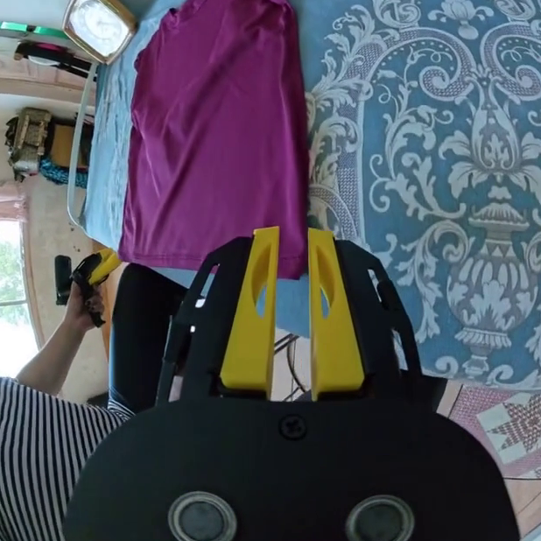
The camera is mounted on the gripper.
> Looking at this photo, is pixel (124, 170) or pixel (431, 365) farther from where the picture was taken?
pixel (124, 170)
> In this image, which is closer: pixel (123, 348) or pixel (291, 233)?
pixel (291, 233)
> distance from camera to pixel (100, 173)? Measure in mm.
1193
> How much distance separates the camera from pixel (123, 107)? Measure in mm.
916
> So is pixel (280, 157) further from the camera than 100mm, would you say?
Yes.
